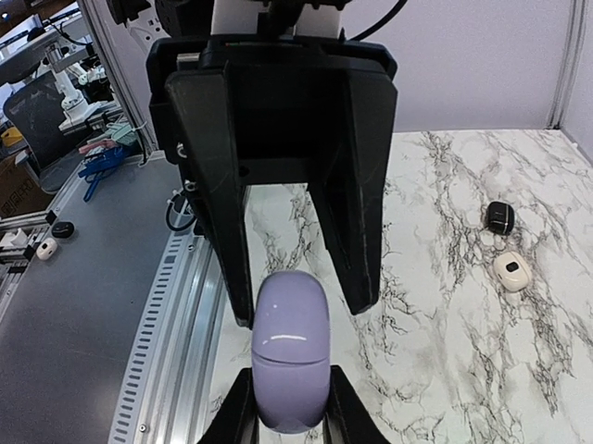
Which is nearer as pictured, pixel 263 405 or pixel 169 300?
pixel 263 405

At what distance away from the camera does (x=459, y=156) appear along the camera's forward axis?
525mm

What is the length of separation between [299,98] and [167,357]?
36.4cm

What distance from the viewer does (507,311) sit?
1.030 ft

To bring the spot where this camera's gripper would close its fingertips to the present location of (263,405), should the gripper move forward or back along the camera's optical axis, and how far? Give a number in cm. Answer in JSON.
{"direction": "back", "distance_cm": 2.1}

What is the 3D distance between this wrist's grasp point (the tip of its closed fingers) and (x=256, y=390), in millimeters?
22

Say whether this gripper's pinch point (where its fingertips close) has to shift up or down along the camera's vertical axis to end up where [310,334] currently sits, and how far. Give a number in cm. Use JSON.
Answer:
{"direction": "up", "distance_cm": 2.3}

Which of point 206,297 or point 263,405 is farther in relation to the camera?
point 206,297

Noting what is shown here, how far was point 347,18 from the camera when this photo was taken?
50.9 cm

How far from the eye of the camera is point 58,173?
150.7 cm

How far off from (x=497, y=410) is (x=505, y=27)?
673mm

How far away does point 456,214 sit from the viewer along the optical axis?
0.434 m

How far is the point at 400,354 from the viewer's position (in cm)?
31.3

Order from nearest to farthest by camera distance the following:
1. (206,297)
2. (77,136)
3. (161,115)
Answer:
(161,115)
(206,297)
(77,136)

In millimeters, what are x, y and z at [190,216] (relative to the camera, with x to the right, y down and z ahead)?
(-171, -5, 538)

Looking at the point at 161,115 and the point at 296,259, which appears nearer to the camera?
the point at 161,115

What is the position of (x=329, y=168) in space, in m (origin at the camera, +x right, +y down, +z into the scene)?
(0.017, -0.021, 0.128)

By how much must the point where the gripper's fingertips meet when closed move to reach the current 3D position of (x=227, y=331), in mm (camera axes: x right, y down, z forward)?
(-76, 85, 277)

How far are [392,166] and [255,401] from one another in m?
0.513

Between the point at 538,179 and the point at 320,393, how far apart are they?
58.8 cm

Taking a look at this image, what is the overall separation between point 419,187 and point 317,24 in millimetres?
428

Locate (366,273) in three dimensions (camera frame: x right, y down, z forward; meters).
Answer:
(0.023, 0.016, 0.093)

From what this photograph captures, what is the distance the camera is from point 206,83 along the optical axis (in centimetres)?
9.3

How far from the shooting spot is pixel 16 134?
2.050 metres

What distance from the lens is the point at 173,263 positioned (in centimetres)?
46.8

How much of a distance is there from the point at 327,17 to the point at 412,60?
22.15 inches

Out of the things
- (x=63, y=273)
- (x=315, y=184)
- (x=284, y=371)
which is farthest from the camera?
(x=63, y=273)
